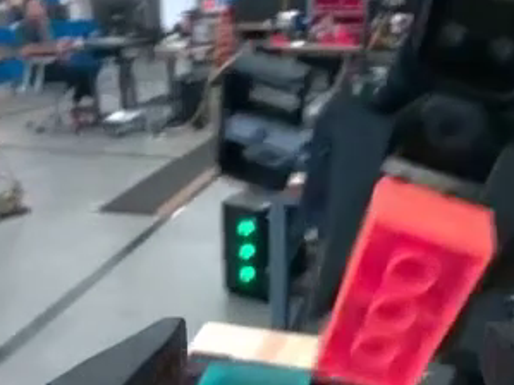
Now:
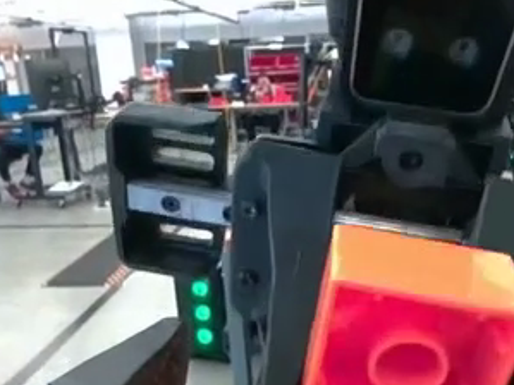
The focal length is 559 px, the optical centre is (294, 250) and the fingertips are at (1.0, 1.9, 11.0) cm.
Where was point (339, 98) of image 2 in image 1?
[401, 71]
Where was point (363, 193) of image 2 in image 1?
[409, 146]
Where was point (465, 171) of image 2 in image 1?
[488, 140]
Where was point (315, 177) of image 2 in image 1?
[373, 132]
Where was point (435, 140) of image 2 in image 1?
[469, 114]
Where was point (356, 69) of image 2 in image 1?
[418, 50]
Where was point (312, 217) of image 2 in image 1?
[366, 161]
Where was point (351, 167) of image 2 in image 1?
[402, 127]
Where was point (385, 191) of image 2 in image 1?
[426, 148]
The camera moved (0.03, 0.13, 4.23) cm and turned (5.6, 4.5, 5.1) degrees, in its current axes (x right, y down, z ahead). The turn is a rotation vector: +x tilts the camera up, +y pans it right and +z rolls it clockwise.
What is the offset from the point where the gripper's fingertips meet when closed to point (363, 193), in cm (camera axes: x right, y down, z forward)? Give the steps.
Same point in image 1: (409, 146)
Lens distortion: small
With the camera's turn undone = (409, 146) rotated by (-5.6, -4.5, -5.1) degrees = (356, 195)
Shift in x = 356 - 363 = -7 px, too small to triangulate
Depth by eye ≈ 16.0 cm
Right of the camera = (x - centre x) * depth / focal length = (363 - 294) * 16.0 / 559 = 2.0 cm
Down from the camera = (y - centre y) * depth / focal length = (193 - 250) * 16.0 / 559 = -1.6 cm
From the fingertips = (right, down, depth) - fingertips = (2.0, -1.6, 16.0) - (1.0, 1.9, 11.0) = (1.0, -3.5, 5.0) cm
Would closing now pinch that exact spot? no
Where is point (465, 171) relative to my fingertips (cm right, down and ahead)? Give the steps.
Same point in image 1: (488, 140)
Lens distortion: small
With the camera's turn undone = (488, 140) rotated by (-5.6, -4.5, -5.1) degrees = (430, 183)
Shift in x = 430 - 465 = -35 px
Pixels from centre = 430 - 294 = 136 px
Depth = (focal length * move right - pixels from centre * move ahead) / shift = (559 * 0.03 - 136 * 4.23) / (-35) = (16.77 - 575.28) / (-35) = -558.51 / (-35) = 16.0 cm
Right of the camera = (x - centre x) * depth / focal length = (465 - 294) * 16.0 / 559 = 4.9 cm
Down from the camera = (y - centre y) * depth / focal length = (171 - 250) * 16.0 / 559 = -2.3 cm
From the fingertips = (right, down, depth) - fingertips = (4.9, -2.3, 16.0) - (1.0, 1.9, 11.0) = (3.9, -4.2, 5.0) cm
Would closing now pinch that exact spot? no
